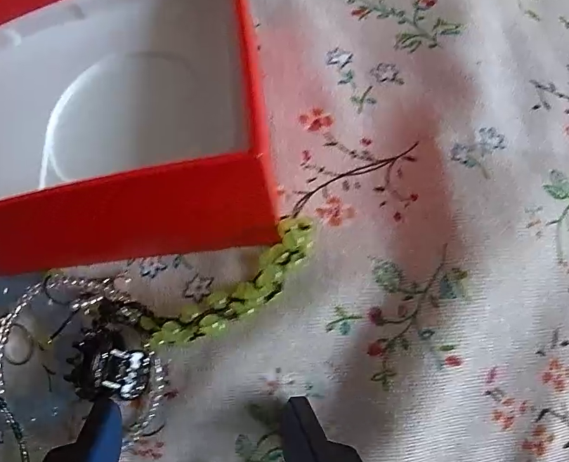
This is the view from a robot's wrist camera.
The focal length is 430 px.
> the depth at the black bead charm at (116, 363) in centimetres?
11.9
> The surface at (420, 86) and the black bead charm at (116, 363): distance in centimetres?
13.9
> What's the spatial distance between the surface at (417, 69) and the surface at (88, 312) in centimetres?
14.6
